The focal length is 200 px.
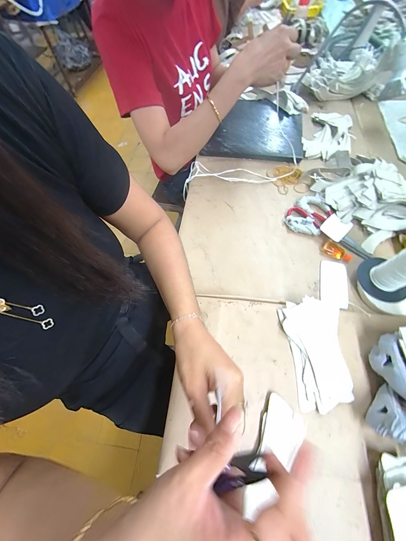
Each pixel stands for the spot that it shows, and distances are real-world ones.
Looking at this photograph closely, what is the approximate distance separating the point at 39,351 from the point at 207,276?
1.076 feet

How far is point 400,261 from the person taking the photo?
1.158 feet

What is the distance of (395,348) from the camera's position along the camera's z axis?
29.8cm

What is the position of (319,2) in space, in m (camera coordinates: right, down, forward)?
(0.647, -1.482, 1.121)

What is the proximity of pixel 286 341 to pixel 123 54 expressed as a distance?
645 mm

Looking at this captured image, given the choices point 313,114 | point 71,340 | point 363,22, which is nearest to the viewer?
point 71,340

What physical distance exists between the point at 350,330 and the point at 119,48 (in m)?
0.702

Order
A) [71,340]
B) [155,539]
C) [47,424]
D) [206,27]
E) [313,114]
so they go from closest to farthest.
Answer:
[155,539] < [71,340] < [47,424] < [206,27] < [313,114]

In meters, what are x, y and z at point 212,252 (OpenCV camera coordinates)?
(0.024, -0.042, 0.488)

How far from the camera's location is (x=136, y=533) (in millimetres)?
120

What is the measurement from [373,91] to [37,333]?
3.992 feet

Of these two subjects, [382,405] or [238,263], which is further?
[238,263]

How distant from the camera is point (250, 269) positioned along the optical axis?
0.463m

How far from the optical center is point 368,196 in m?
0.483

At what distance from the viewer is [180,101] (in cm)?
52.2

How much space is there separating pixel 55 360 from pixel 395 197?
2.336 ft

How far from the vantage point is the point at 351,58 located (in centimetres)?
79.1

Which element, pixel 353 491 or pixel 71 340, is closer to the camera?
pixel 71 340

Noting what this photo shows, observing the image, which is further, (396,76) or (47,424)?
(396,76)

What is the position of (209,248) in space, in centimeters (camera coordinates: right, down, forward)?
(1.7, -5.4, 49.5)

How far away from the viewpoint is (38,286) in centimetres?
17.6

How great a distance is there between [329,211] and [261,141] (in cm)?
30.8

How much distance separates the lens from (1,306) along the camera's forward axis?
0.158m
